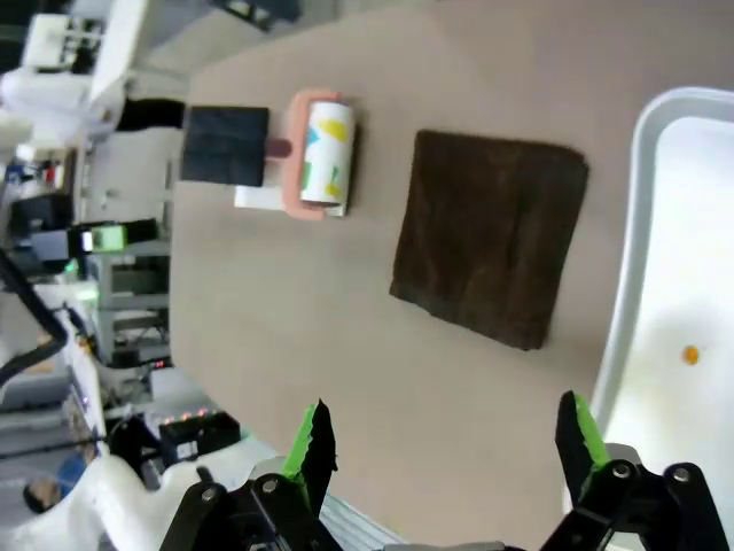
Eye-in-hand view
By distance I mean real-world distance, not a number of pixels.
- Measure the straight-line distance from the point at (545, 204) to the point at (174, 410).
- around 2255 mm
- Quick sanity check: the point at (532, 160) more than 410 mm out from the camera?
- no
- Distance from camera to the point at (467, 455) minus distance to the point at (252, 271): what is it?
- around -204 mm
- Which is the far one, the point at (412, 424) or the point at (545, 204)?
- the point at (412, 424)
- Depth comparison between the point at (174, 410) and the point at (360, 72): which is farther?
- the point at (174, 410)
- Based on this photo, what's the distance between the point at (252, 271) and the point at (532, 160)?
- around 397 mm
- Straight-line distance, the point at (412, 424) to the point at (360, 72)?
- around 375 mm
